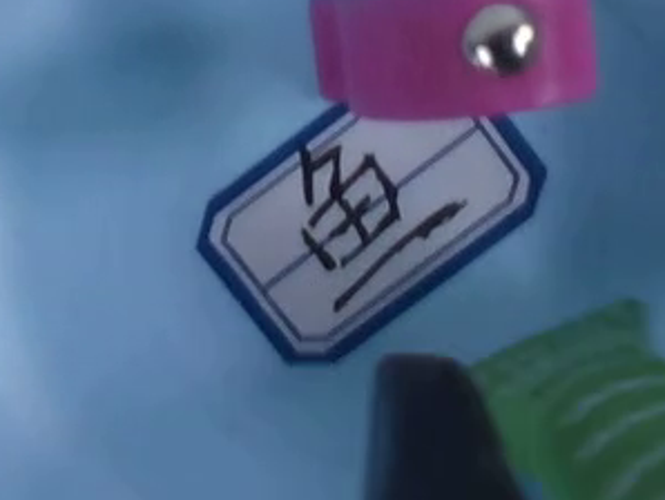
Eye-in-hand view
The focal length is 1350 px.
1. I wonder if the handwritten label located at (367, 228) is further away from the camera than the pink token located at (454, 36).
yes
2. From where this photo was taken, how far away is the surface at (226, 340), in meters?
0.164 meters
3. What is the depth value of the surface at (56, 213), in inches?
6.2 inches
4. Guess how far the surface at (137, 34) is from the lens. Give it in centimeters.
15.4 centimeters
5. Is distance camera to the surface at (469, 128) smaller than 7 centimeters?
no
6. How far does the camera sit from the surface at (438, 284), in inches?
6.5 inches
